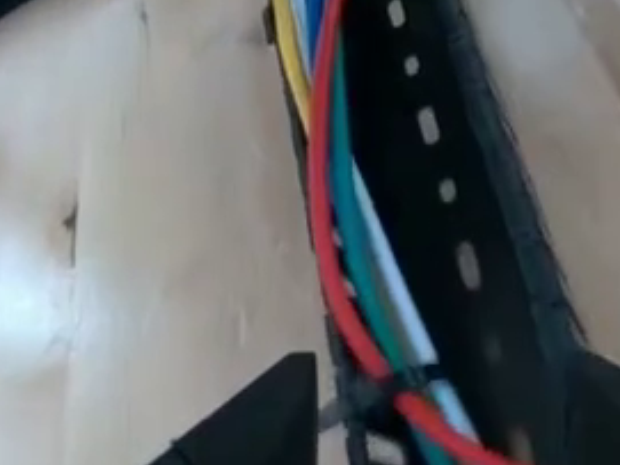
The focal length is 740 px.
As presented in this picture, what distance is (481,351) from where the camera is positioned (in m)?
0.19

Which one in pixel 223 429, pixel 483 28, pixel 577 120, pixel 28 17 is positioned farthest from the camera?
pixel 28 17

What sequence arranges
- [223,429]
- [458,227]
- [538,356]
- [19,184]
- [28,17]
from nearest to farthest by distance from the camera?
1. [223,429]
2. [538,356]
3. [458,227]
4. [19,184]
5. [28,17]

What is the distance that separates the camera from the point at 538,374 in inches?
7.08

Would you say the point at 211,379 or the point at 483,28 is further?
the point at 483,28

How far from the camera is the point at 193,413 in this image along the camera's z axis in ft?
0.83

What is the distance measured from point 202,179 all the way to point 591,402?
0.24 meters

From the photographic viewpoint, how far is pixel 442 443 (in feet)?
0.56

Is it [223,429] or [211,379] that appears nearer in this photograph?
[223,429]

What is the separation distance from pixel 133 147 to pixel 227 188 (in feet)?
0.24

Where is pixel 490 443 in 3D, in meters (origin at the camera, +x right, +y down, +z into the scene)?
(0.046, 0.053, 0.181)

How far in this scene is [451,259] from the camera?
20.8cm

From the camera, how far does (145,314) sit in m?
0.29

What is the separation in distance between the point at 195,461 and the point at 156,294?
0.23 meters

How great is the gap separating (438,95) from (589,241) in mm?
65

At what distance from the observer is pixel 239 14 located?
373mm

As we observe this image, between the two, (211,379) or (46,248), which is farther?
(46,248)

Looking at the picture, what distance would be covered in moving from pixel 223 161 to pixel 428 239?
12.8cm

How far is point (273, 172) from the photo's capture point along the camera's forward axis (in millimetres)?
297

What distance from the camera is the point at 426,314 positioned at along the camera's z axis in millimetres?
207

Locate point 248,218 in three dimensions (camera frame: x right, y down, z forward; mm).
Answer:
(-23, -5, 291)

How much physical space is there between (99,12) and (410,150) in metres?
0.28

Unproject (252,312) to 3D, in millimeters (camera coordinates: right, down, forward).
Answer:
(-19, 28, 262)
